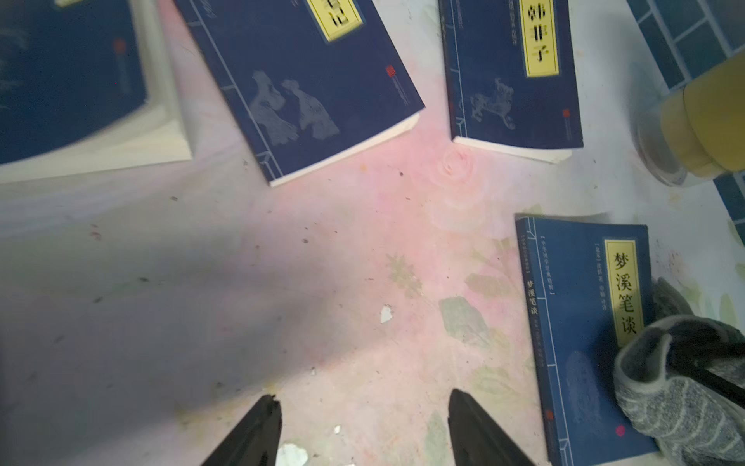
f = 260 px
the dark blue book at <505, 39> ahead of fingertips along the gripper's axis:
258 mm
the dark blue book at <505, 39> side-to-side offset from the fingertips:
Right by 142 mm
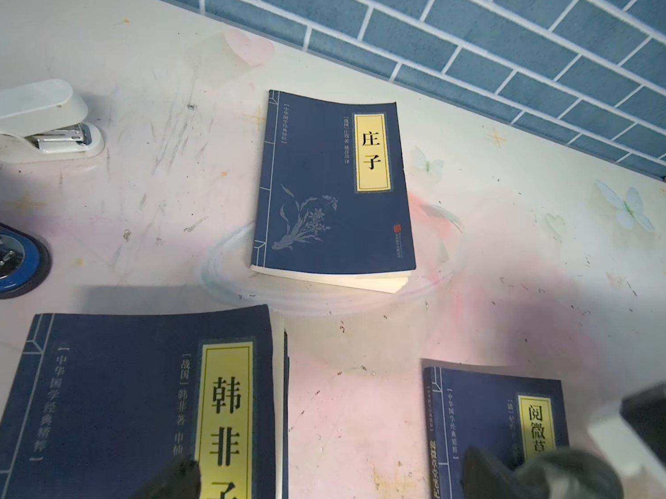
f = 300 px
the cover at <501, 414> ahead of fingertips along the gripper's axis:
120 mm
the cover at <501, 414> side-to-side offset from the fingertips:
Right by 147 mm
